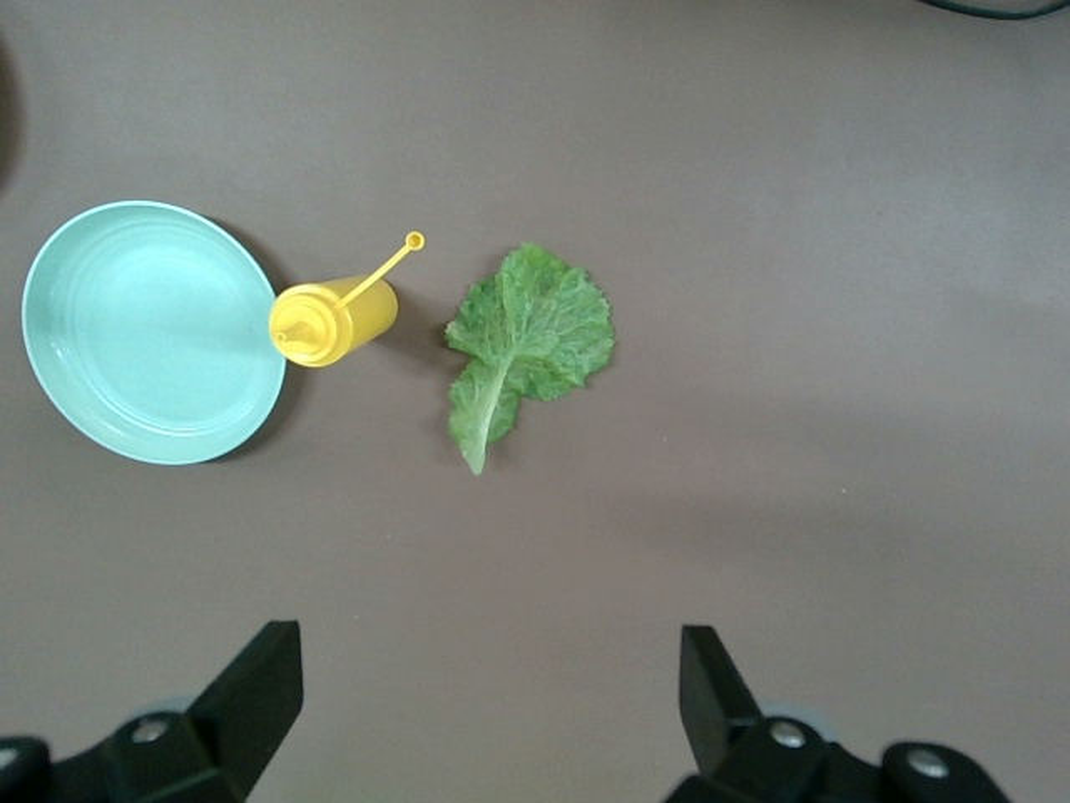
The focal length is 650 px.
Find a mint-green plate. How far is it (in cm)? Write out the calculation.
Location: (146, 305)
Edges: (131, 202), (171, 463)
Apparent span = sqrt((171 - 131)**2 + (463 - 202)**2) = 264 px
Physical span ~ 19.8 cm
Depth = focal length * physical span / apparent span = 650 * 19.8 / 264 = 48.8 cm
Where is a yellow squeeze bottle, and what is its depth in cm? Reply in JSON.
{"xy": [321, 318], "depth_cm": 35.2}
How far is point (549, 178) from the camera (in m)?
0.479
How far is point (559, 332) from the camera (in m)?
0.488
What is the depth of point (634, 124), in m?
0.469
